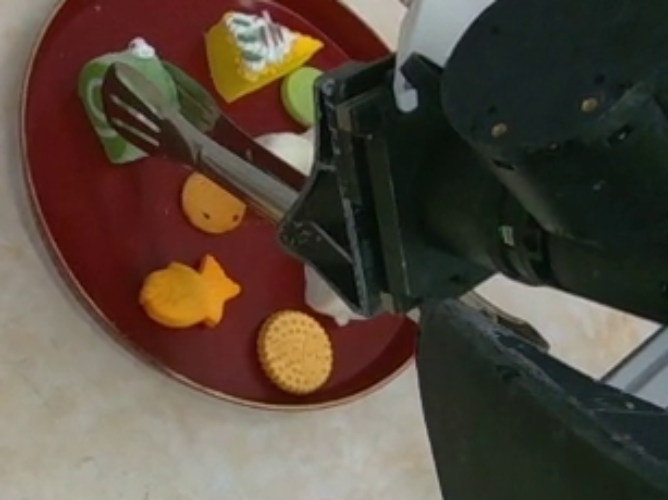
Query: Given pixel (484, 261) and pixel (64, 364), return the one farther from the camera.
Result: Pixel (64, 364)
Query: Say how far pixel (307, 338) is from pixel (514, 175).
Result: 324 mm
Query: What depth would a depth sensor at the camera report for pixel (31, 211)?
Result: 498 mm
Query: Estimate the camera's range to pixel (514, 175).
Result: 251 mm
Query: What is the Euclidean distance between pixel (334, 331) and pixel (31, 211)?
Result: 197 mm
